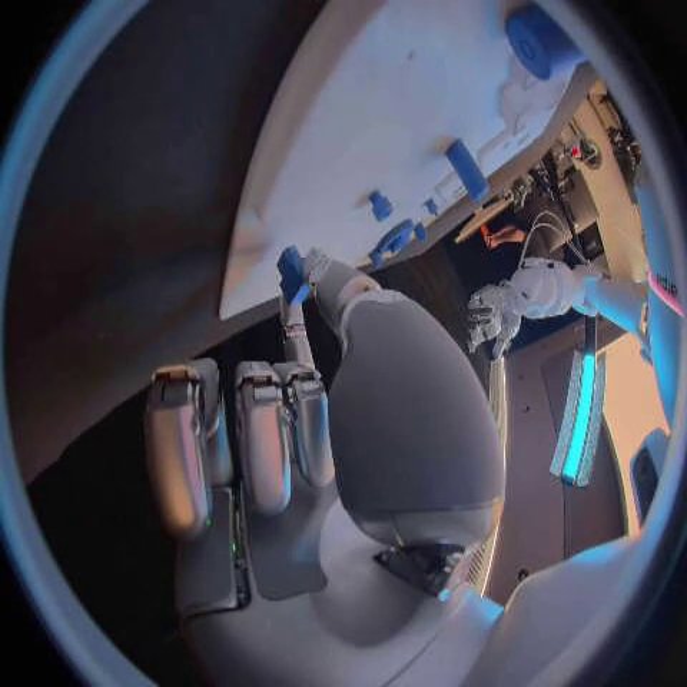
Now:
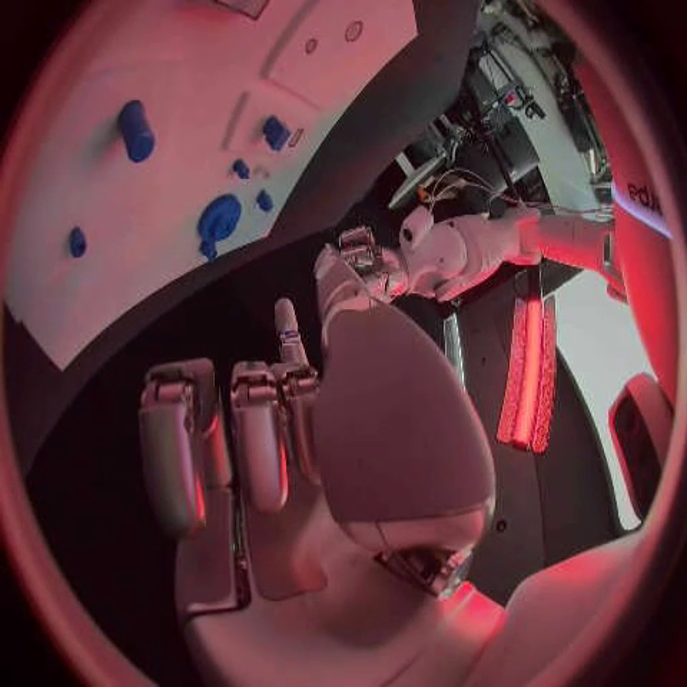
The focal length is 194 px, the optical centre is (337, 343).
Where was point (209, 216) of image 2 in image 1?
[396, 235]
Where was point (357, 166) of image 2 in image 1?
[462, 213]
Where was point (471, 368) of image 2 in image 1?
[514, 415]
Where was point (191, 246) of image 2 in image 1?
[366, 252]
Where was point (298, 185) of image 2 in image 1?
[432, 224]
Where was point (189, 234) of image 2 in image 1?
[375, 242]
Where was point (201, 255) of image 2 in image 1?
[363, 261]
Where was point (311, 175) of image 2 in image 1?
[441, 218]
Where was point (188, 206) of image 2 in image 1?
[392, 222]
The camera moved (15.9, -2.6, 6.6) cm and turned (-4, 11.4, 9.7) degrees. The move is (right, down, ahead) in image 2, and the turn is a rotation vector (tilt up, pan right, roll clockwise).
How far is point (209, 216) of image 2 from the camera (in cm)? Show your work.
Match in image 1: (396, 235)
Lens distortion: too large to triangulate
Depth ≈ 17.8 cm
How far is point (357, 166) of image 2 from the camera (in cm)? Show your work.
Match in image 1: (462, 213)
Lens distortion: too large to triangulate
Depth ≈ 40.1 cm
